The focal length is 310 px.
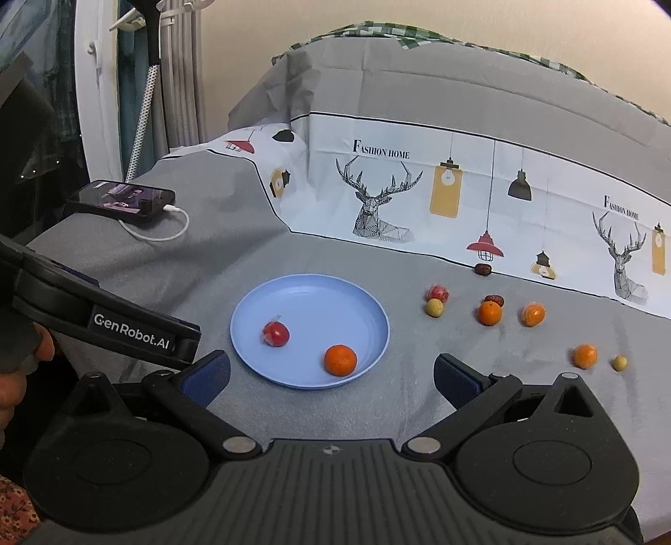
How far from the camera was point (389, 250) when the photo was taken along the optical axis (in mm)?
583

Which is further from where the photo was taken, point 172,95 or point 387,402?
point 172,95

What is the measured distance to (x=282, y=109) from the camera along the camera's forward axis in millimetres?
751

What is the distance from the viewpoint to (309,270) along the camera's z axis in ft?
1.699

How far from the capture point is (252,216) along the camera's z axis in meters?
0.520

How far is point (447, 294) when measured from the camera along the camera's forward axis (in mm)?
462

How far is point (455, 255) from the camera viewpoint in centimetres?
57.3

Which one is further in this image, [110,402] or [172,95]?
[172,95]

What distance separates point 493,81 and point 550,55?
0.329 metres

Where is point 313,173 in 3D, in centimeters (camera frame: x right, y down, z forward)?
(-4.5, -24.5, 68.2)

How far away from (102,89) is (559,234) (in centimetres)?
138.5

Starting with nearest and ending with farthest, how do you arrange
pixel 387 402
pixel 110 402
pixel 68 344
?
pixel 110 402 < pixel 68 344 < pixel 387 402

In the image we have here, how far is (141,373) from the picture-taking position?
0.306 metres

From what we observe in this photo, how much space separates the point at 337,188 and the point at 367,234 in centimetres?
14.0

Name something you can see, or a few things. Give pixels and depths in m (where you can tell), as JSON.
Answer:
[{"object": "white charging cable", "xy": [154, 240]}, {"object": "phone", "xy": [122, 200], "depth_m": 0.330}, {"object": "orange", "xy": [340, 359], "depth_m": 0.338}, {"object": "wrapped red fruit", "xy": [276, 333], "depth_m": 0.367}, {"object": "light blue plate", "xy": [310, 306], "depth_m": 0.435}, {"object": "deer-print sheet", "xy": [420, 197], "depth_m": 0.630}]

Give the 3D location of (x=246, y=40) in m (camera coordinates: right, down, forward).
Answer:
(-0.287, -0.794, 0.776)

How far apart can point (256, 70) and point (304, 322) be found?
880mm

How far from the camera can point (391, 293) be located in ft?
1.580
